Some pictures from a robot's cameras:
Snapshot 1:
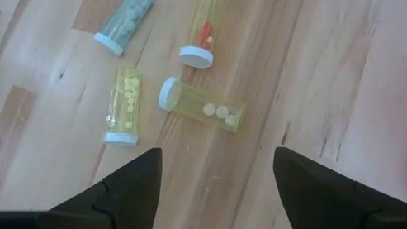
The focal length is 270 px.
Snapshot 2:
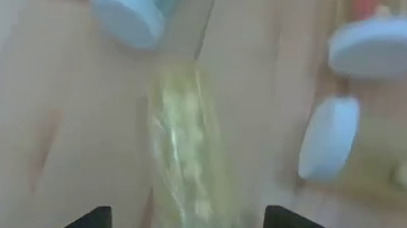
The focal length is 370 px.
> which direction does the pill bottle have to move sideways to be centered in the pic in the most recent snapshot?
left
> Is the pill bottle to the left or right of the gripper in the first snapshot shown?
left
